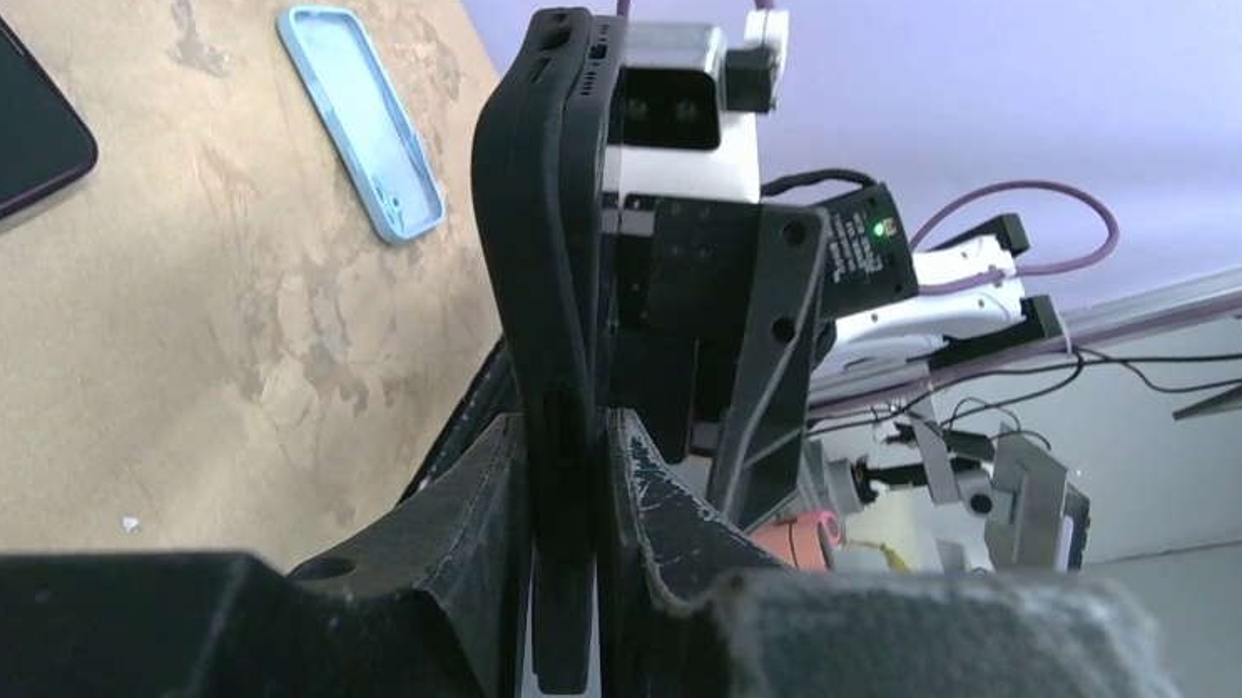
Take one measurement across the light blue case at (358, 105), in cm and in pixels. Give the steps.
Actual size ~ 15.6 cm
Edges: (309, 6), (422, 233)
Size in pixels = sqrt((422 - 309)**2 + (233 - 6)**2) = 254 px
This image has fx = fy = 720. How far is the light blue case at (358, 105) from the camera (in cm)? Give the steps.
Distance = focal length * actual size / size in pixels = 720 * 15.6 / 254 = 44.2 cm
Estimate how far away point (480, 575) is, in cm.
7.7
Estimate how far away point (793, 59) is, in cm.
66.0
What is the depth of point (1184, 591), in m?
2.696
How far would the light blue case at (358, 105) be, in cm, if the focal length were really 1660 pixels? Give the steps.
Distance = focal length * actual size / size in pixels = 1660 * 15.6 / 254 = 102.0 cm
